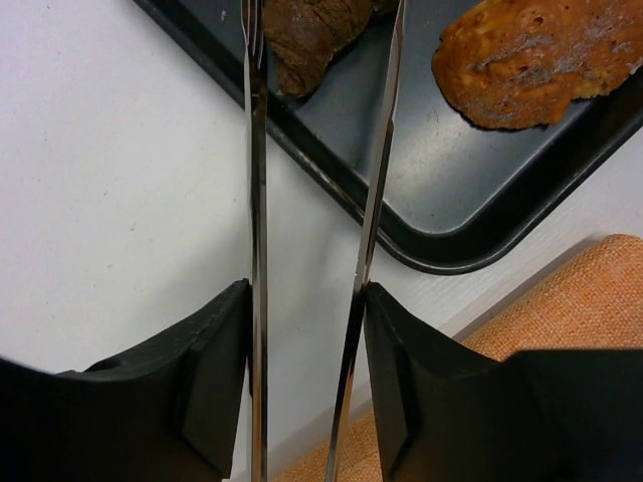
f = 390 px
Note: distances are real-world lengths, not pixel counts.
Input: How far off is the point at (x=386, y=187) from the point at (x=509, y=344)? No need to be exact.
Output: 4in
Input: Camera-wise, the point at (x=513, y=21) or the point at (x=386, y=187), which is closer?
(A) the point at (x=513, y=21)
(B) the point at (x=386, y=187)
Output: A
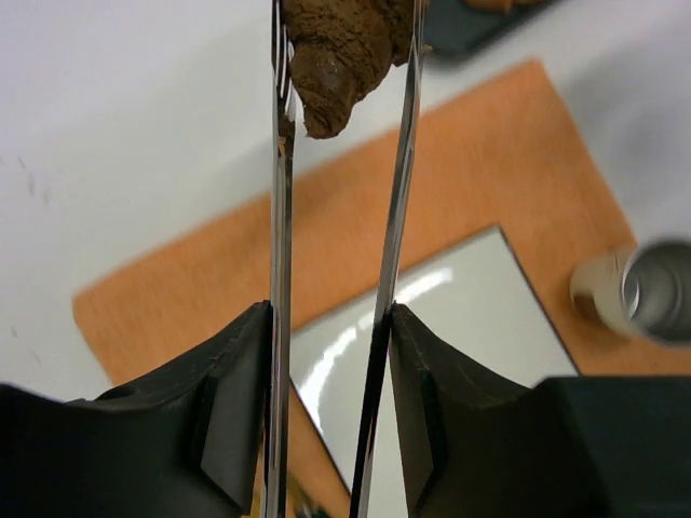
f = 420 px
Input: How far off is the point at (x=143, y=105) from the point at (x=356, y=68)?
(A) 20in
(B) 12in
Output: B
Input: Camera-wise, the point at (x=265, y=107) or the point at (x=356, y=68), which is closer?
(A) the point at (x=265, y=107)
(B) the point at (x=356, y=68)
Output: B
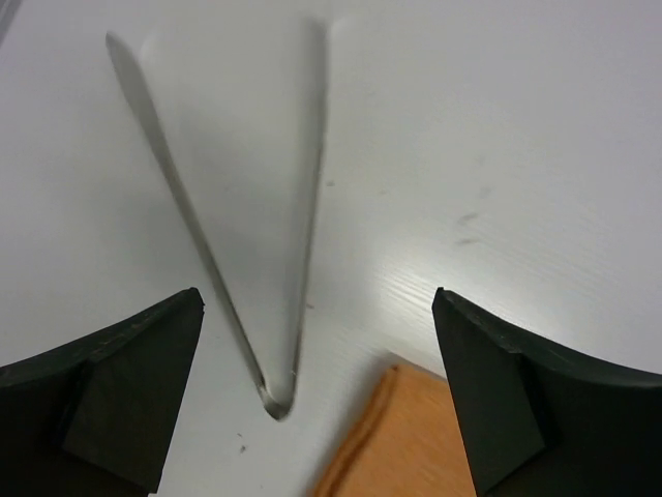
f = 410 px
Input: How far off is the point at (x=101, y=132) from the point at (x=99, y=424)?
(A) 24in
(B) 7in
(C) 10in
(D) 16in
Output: C
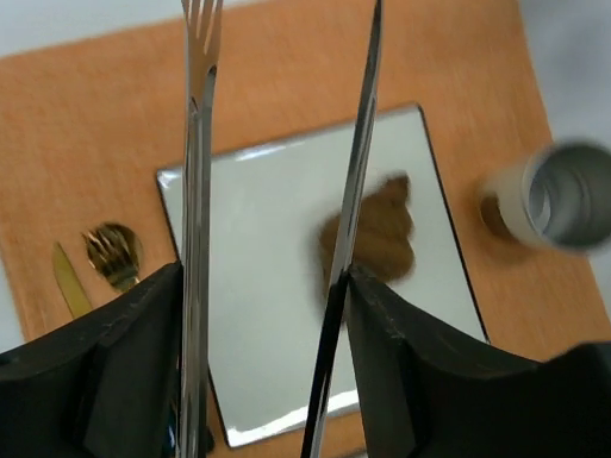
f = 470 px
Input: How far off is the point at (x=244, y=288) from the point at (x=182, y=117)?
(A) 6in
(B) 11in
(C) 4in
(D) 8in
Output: A
